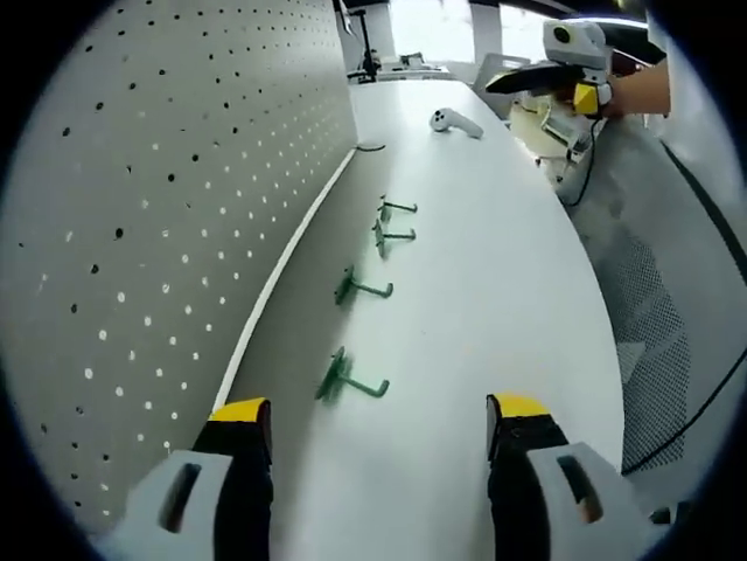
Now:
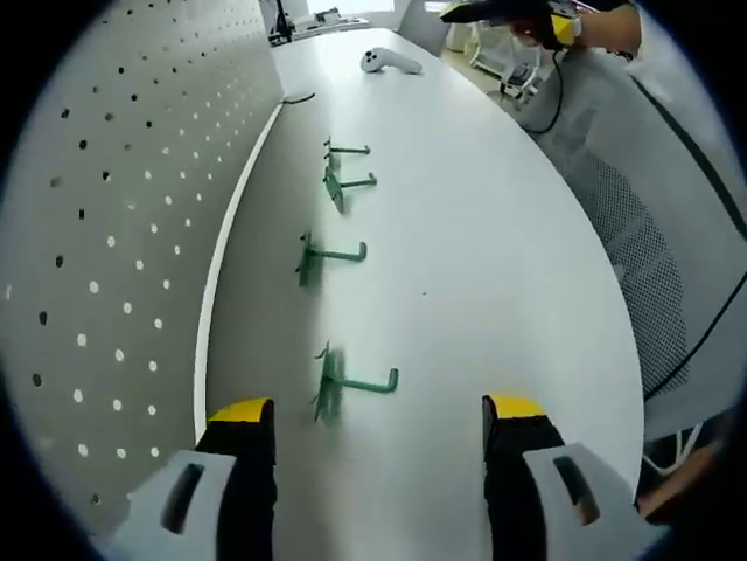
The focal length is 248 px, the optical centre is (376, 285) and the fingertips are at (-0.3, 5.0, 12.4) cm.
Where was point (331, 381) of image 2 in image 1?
[337, 376]
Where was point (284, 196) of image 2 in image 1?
[340, 234]
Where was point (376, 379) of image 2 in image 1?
[371, 384]
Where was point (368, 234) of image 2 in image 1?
[398, 277]
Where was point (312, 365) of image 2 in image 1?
[327, 360]
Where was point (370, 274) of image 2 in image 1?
[391, 308]
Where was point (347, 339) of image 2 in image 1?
[359, 350]
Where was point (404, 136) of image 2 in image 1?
[450, 199]
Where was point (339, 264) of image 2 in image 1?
[369, 296]
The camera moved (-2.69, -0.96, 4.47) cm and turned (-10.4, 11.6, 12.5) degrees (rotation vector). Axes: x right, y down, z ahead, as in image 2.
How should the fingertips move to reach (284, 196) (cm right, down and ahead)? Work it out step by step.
Match in image 1: (340, 234)
Lens distortion: too large to triangulate
Depth ~ 20.5 cm
Right of the camera ~ -8.5 cm
Down from the camera ~ -8.1 cm
From the fingertips = (right, down, depth) - fingertips = (-8.5, -8.1, 20.5) - (-0.3, 5.0, 12.4) = (-8.2, -13.1, 8.1) cm
Between the fingers? no
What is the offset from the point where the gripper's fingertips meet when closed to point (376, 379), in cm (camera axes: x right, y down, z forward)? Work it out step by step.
Match in image 1: (371, 384)
Lens distortion: too large to triangulate
Depth ~ 13.6 cm
Right of the camera ~ 0.0 cm
Down from the camera ~ 5.4 cm
From the fingertips = (right, down, depth) - fingertips = (0.0, 5.4, 13.6) - (-0.3, 5.0, 12.4) = (0.3, 0.4, 1.2) cm
Between the fingers? maybe
